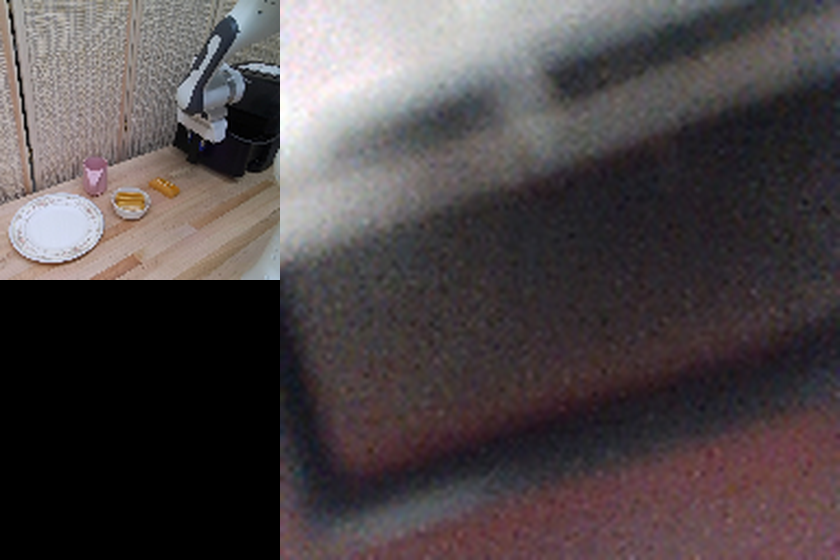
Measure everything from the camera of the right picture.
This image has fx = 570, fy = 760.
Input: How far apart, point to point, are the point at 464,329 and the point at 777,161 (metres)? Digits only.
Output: 0.104
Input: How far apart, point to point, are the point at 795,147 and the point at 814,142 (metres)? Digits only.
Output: 0.005
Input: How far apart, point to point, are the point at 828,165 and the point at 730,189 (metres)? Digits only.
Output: 0.028
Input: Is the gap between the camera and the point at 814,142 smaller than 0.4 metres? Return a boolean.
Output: true
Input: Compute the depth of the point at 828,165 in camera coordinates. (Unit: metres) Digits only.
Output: 0.169
